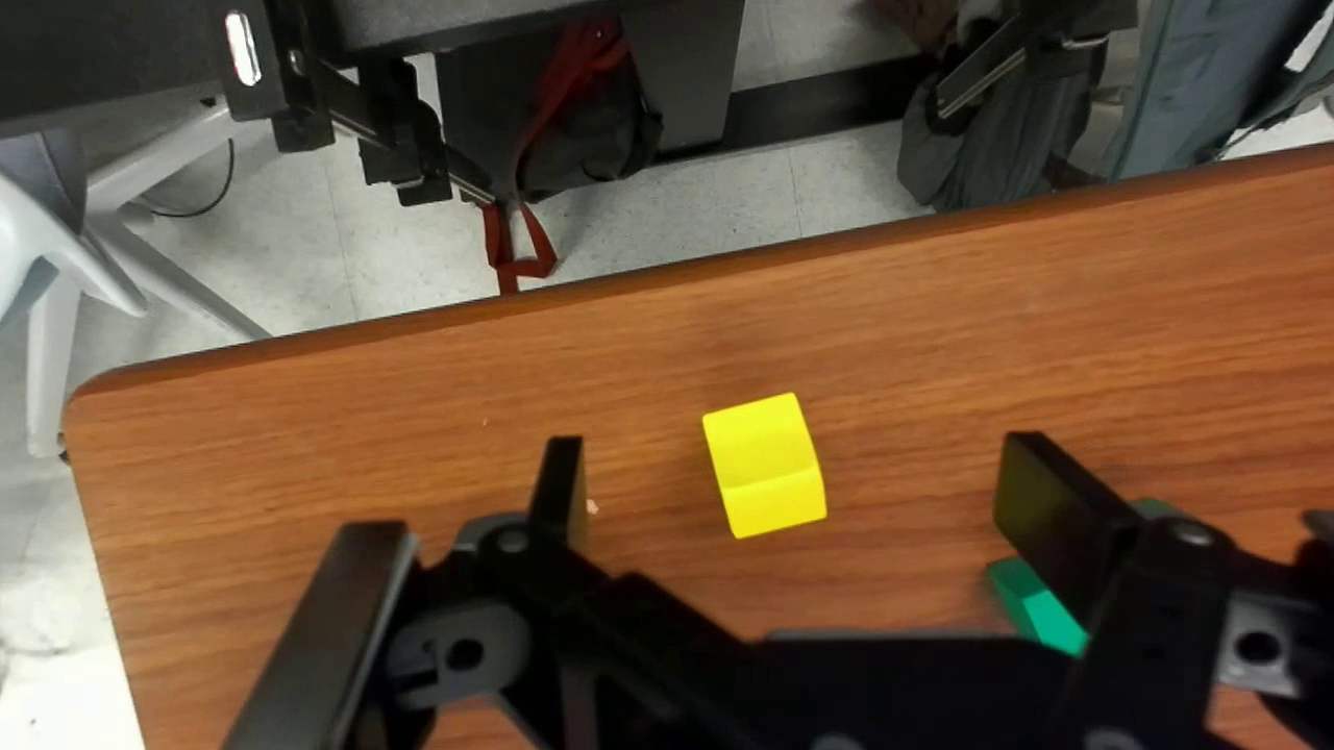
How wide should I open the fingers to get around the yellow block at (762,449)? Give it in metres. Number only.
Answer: 0.03
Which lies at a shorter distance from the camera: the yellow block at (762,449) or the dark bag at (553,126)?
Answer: yellow block
